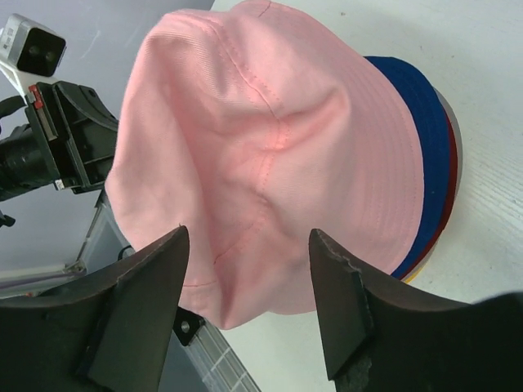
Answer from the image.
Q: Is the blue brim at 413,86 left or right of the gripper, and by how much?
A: Right by 11.5 cm
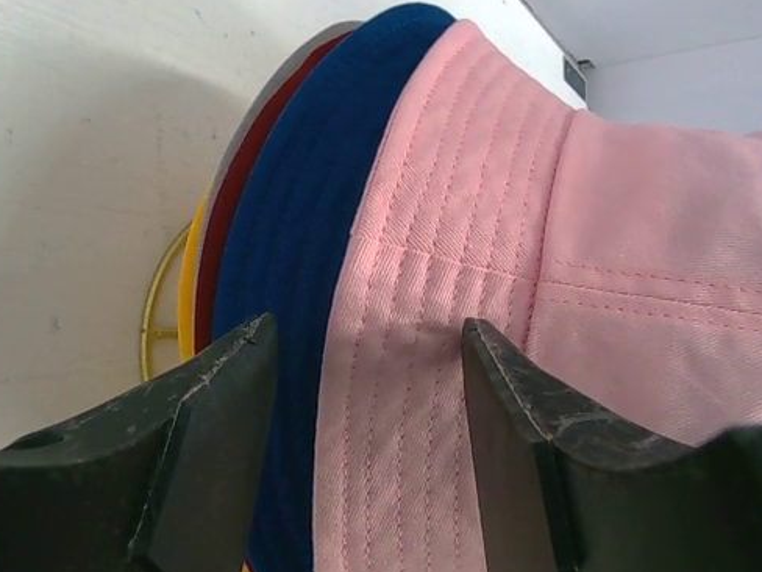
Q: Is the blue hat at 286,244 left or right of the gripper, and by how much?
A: Left by 2.2 cm
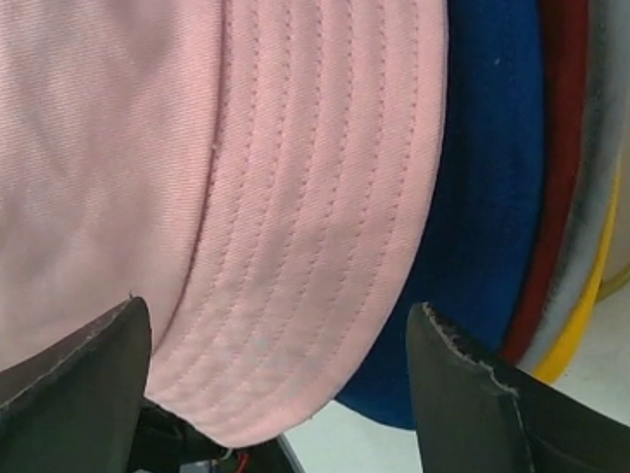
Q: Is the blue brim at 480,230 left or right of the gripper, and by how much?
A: Right by 5.2 cm
